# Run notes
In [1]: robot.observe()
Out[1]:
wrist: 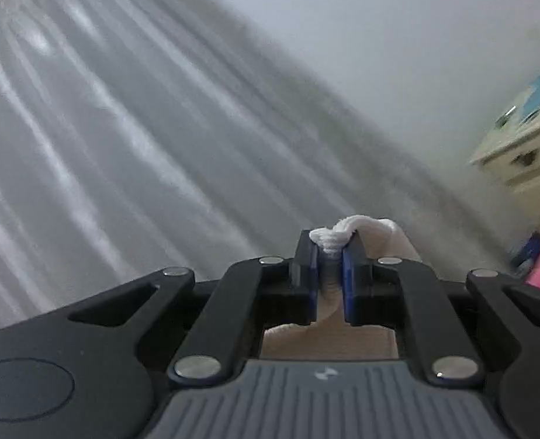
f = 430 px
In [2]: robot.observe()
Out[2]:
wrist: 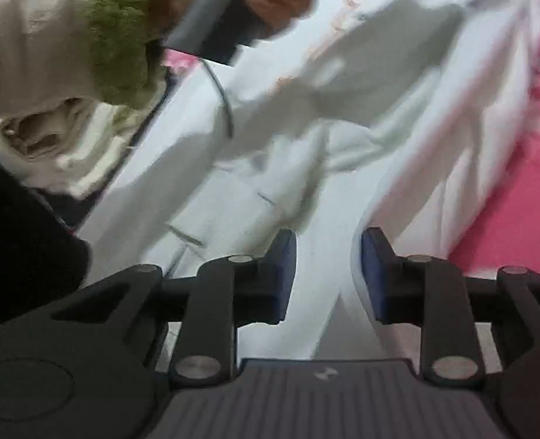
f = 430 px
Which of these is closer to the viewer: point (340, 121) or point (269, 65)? Point (340, 121)
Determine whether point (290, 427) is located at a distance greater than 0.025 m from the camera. Yes
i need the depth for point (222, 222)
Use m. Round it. Roughly 0.3 m
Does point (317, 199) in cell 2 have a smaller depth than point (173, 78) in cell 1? Yes
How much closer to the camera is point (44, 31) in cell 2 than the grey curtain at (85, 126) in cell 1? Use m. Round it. 1.2 m
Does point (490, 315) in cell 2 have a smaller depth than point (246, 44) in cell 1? Yes
